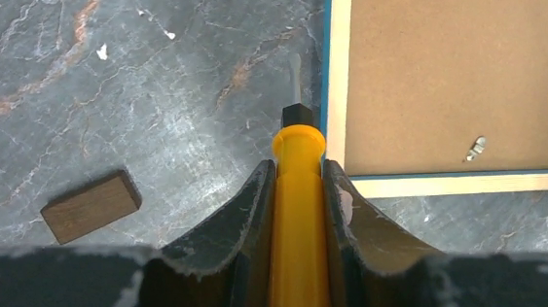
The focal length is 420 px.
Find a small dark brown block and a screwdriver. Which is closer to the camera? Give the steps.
Small dark brown block: pixel (104, 201), depth: about 29.7 cm
Screwdriver: pixel (299, 279), depth: about 10.1 cm
Compare the depths: 10.1 < 29.7
Answer: screwdriver
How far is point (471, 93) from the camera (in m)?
0.340
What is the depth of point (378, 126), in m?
0.332
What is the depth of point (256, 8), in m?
0.307
